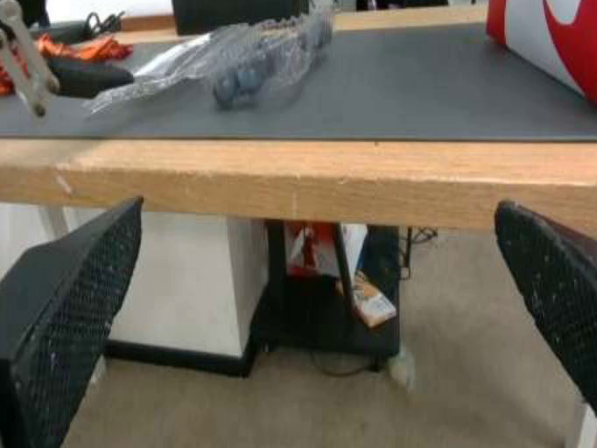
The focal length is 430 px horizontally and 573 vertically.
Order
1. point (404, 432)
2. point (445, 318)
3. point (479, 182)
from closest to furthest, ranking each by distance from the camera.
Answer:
1. point (479, 182)
2. point (404, 432)
3. point (445, 318)

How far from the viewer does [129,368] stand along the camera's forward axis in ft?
4.221

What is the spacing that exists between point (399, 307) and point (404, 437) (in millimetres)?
398

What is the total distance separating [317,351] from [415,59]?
90.2 centimetres

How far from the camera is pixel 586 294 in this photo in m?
0.087

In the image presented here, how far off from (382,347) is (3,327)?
1.188 m

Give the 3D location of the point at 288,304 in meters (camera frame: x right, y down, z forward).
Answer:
(-0.033, 0.191, 1.348)

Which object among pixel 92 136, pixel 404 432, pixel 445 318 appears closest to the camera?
pixel 92 136

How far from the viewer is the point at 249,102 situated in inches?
13.81

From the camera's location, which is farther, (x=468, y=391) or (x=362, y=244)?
(x=362, y=244)

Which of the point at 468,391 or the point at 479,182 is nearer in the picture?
the point at 479,182

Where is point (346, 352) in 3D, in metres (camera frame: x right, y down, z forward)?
(0.132, 0.269, 1.212)

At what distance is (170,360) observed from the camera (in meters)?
1.279

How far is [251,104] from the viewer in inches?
13.67

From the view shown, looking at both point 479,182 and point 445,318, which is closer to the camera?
point 479,182

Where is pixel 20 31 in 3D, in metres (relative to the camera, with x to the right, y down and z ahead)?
(-0.148, -0.077, 0.215)

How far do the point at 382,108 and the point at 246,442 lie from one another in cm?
92.1

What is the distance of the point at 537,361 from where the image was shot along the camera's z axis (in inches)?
47.88

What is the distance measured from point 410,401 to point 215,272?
1.883 ft

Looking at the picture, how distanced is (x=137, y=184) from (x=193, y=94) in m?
0.143

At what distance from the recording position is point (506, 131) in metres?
0.256

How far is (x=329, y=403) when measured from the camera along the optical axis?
3.773 feet

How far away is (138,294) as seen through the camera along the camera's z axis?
1.239m
